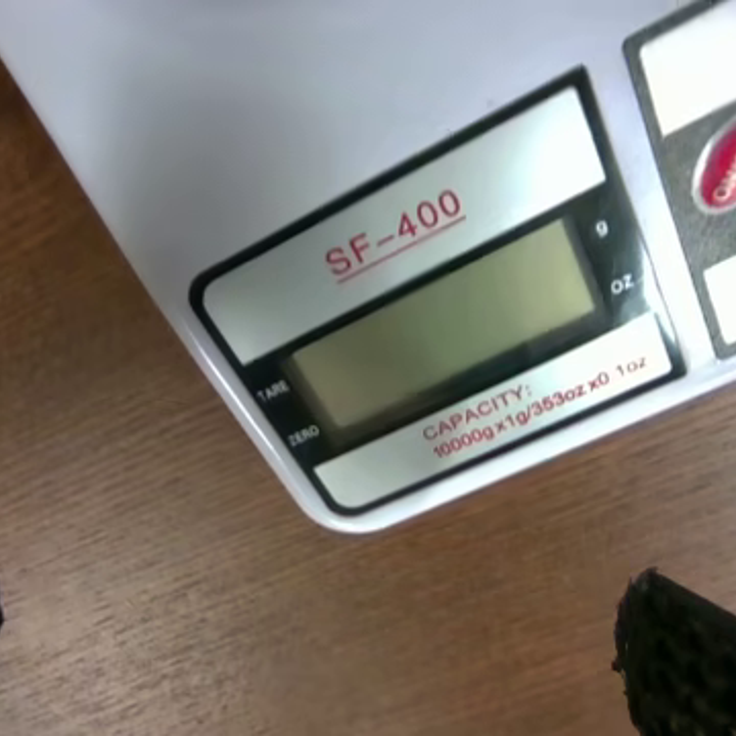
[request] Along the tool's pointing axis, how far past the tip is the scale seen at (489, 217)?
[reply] 3 cm from the fingertips.
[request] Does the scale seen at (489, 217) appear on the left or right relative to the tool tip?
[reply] Right, as far as I can tell.
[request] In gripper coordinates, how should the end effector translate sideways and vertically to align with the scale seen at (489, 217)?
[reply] Go 3 cm right and 5 cm up.
